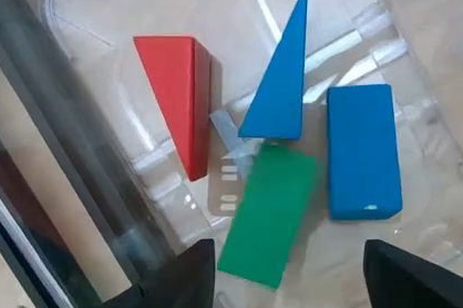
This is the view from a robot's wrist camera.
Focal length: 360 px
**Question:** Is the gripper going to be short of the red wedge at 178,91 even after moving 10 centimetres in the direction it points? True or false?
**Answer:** False

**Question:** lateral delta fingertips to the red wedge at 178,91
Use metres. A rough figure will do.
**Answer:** 0.04 metres left

